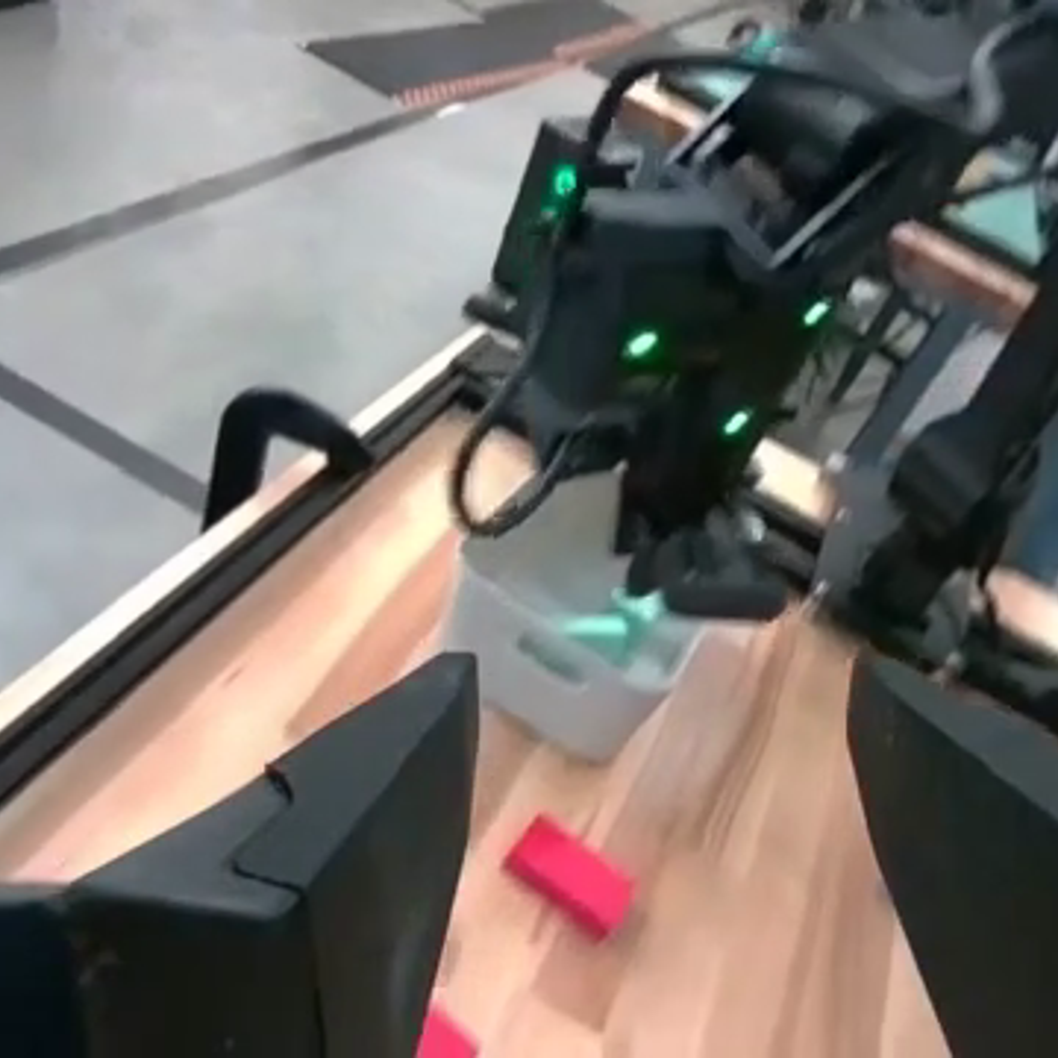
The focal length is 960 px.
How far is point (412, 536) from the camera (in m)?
0.616
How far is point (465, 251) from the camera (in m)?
2.808
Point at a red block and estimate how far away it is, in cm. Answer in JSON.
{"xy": [551, 862], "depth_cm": 46.4}
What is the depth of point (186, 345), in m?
2.065
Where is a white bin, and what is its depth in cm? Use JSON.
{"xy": [539, 574], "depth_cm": 62.0}
